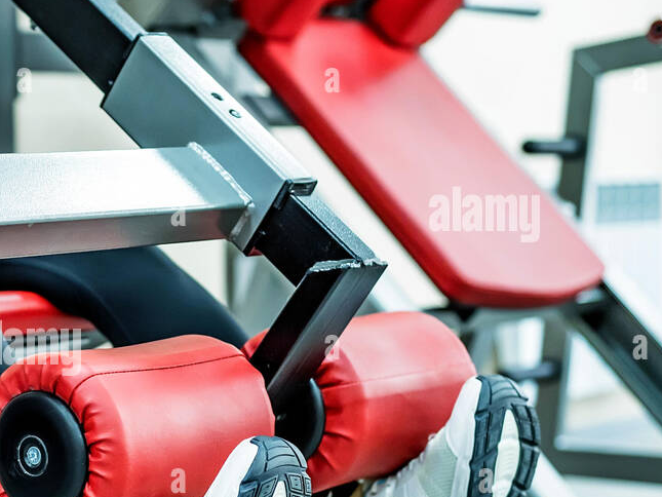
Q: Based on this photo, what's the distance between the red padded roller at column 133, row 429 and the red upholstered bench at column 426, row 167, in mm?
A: 1215
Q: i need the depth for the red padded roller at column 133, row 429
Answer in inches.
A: 68.0
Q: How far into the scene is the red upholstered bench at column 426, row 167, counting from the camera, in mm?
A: 2810
